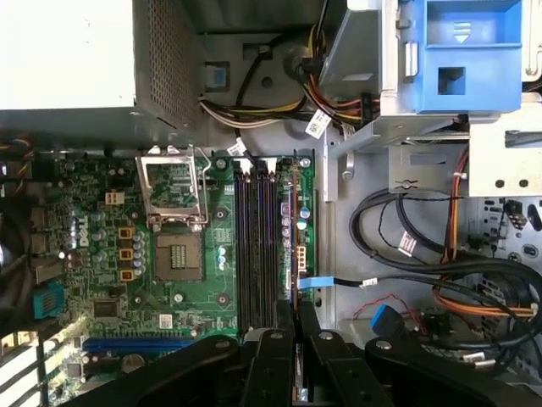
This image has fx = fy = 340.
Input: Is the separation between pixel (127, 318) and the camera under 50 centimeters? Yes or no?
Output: yes
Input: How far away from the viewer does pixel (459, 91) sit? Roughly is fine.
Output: about 13 centimeters
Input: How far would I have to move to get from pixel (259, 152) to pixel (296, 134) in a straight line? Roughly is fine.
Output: about 4 centimeters
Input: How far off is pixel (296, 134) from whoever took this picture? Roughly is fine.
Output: about 30 centimeters
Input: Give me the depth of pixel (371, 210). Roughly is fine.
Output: about 30 centimeters
